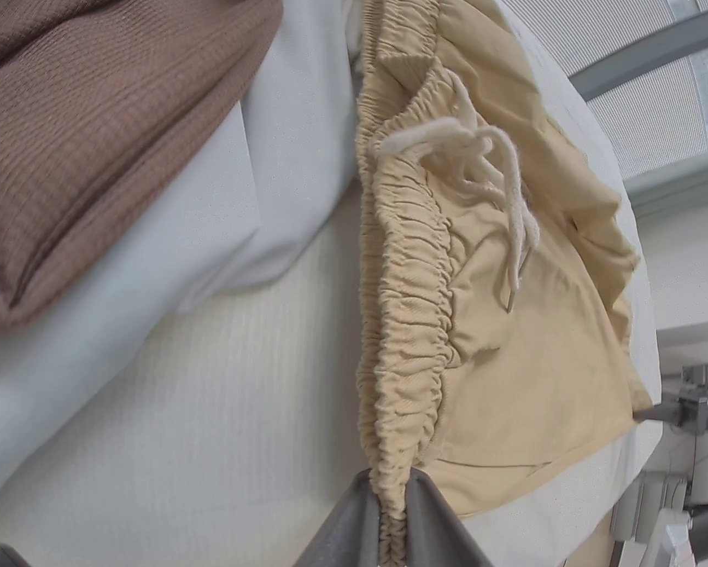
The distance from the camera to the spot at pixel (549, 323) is 17.0 cm.
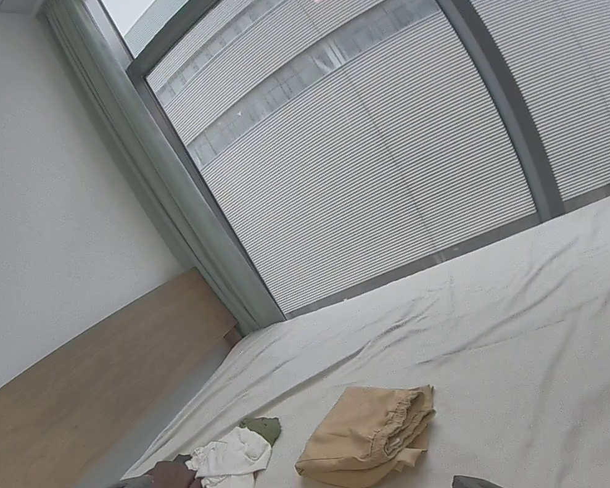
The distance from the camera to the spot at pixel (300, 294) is 165.8 cm.
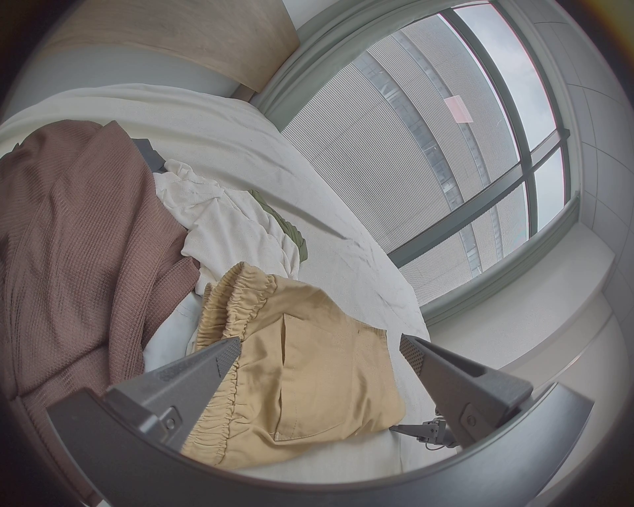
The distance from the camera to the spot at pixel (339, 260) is 49.9 cm.
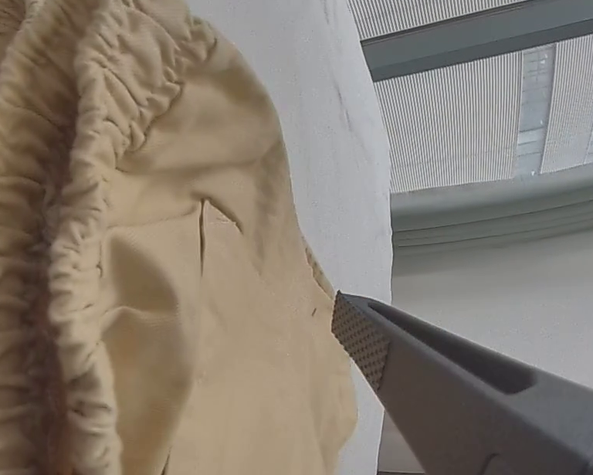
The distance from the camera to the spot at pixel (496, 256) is 206.1 cm.
